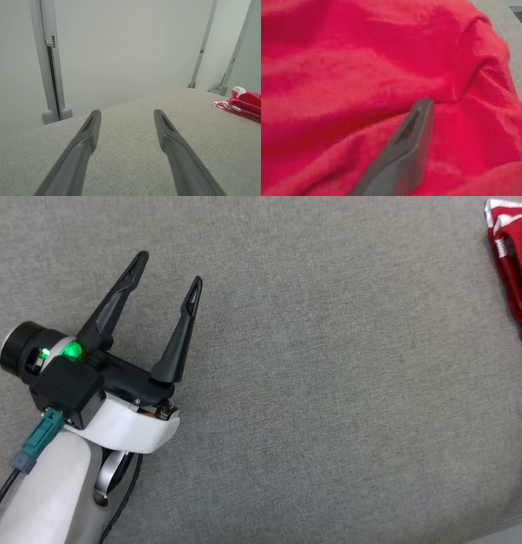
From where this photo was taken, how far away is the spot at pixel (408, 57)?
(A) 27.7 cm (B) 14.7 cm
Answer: (B)
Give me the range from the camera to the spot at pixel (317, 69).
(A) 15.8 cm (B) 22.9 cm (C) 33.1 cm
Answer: (A)
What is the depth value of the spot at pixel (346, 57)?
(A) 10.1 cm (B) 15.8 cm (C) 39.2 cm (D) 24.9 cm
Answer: (B)
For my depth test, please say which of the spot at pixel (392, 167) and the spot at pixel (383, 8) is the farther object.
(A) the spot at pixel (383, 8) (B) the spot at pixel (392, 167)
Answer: (A)
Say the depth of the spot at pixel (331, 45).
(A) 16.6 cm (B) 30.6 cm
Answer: (A)
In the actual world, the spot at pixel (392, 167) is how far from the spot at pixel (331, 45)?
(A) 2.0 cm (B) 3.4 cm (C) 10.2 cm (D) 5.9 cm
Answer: (C)
